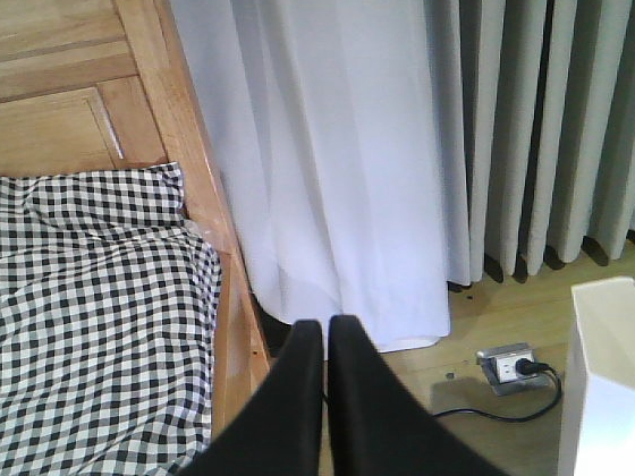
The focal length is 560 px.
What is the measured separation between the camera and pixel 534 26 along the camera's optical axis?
3.454ft

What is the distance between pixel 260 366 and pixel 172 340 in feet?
1.752

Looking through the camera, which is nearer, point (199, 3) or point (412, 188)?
point (199, 3)

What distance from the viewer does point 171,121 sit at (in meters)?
0.876

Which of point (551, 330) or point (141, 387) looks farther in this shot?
point (551, 330)

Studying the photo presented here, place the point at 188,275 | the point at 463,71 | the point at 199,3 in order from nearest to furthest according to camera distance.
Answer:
the point at 188,275, the point at 199,3, the point at 463,71

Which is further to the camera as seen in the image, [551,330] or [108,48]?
[551,330]

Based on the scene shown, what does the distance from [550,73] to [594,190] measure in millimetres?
420

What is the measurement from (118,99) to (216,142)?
0.203 meters

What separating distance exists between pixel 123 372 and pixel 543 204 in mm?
997

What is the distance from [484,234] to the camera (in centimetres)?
140.9

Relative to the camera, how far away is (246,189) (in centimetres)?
105.9

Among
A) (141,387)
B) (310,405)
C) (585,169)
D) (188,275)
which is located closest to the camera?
(310,405)

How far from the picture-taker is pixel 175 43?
0.835 meters

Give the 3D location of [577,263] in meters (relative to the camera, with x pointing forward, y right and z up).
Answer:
(1.464, 0.672, -0.065)

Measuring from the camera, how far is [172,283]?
0.773m

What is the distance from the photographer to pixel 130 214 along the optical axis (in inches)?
35.27

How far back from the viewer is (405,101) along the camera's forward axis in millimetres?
996

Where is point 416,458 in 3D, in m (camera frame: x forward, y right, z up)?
(0.071, 0.012, -0.027)

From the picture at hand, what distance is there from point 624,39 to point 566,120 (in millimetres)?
194

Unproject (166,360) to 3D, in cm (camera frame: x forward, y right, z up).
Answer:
(68.4, -18.0, -14.7)

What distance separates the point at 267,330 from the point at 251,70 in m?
0.575

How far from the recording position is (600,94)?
3.834 feet
